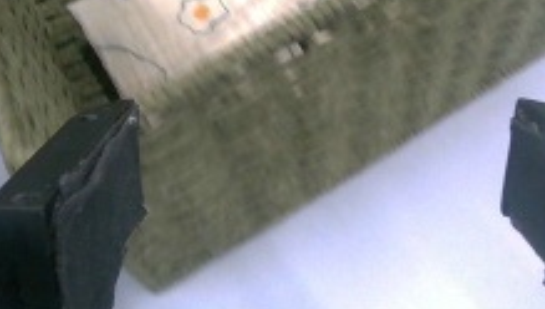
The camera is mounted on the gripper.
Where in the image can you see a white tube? There isn't a white tube in this view.
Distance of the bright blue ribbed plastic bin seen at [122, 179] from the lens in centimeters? The camera can't see the bright blue ribbed plastic bin from here.
